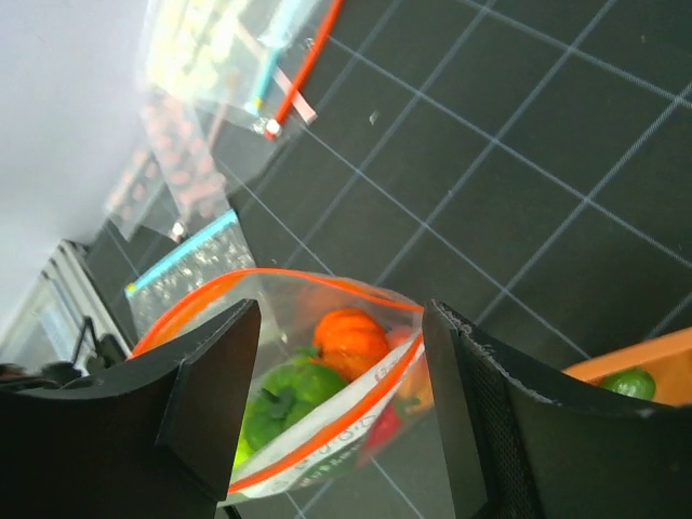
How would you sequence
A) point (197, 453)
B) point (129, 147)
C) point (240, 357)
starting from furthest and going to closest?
1. point (129, 147)
2. point (240, 357)
3. point (197, 453)

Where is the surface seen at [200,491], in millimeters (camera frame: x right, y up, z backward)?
(-32, -51, -92)

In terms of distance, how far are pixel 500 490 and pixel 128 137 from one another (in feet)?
2.487

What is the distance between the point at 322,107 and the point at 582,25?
28.5 centimetres

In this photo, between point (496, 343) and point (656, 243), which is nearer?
point (496, 343)

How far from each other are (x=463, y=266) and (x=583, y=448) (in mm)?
376

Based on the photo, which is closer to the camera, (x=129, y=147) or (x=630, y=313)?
(x=630, y=313)

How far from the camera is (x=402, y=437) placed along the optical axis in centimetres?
42.3

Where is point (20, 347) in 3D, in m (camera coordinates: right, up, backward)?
(-0.584, -0.158, -0.747)

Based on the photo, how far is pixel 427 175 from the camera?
448 mm

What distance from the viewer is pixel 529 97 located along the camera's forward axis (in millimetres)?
411

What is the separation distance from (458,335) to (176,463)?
0.227 ft

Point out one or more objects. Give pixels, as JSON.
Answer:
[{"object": "green pepper", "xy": [283, 396]}]

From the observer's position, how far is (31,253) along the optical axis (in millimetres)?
710

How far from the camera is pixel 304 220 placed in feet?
1.677

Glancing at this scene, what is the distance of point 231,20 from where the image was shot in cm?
61.1

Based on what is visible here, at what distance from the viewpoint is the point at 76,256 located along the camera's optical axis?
71.1 cm

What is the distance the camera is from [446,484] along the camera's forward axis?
397mm
